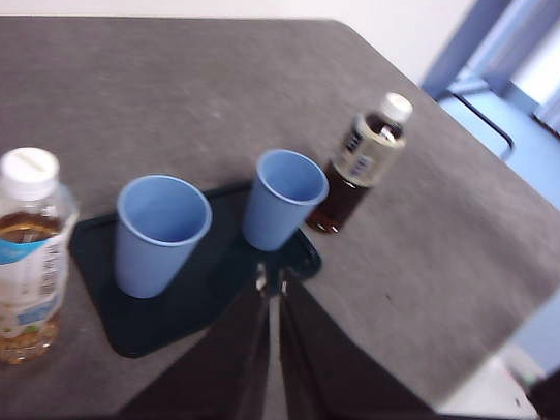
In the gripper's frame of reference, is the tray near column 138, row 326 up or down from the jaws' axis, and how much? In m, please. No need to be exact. Down by 0.23 metres
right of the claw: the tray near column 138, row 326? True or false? False
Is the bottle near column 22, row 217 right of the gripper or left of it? Left
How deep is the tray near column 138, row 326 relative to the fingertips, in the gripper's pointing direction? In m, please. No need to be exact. 0.27 metres
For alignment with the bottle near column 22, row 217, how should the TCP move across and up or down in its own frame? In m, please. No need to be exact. Left by 0.16 metres, down by 0.06 metres
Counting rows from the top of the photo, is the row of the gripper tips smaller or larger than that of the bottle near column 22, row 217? Larger
